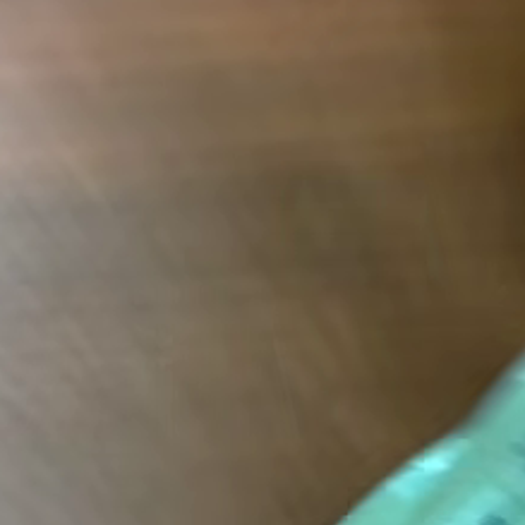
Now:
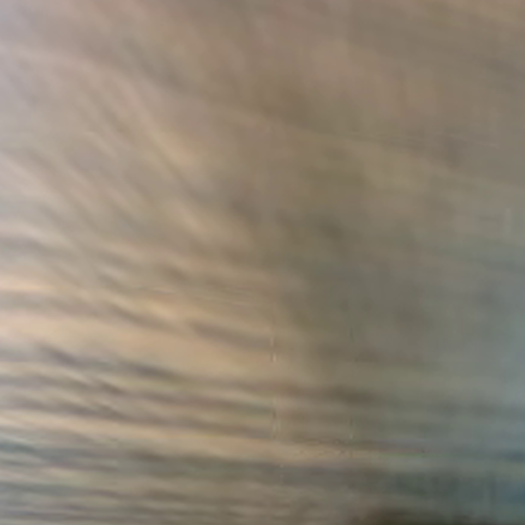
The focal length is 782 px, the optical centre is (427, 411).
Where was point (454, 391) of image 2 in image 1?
[89, 74]
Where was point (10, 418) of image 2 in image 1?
out of view
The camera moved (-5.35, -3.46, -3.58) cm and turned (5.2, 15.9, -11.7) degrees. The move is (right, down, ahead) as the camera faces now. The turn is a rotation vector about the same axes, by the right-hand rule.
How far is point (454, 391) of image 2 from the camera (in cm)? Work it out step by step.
Match in image 1: (89, 74)
Lens distortion: small
With the camera's turn undone = (89, 74) rotated by (-5.2, -15.9, 11.7) degrees = (-103, 17)
Disparity in x = -103 - 454 = -557 px
Pixels from centre = -103 - 427 = -530 px
Depth = (focal length × move right - pixels from centre × move ahead) / disparity = (782 × (-5.35) - (-530) × (-3.58)) / (-557) = (-4183.7 - 1897.4) / (-557) = -6081.1 / (-557) = 10.9 cm
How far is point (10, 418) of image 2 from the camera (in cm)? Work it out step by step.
Match in image 1: out of view, so can't triangulate
Depth by eye ≈ 9.0 cm
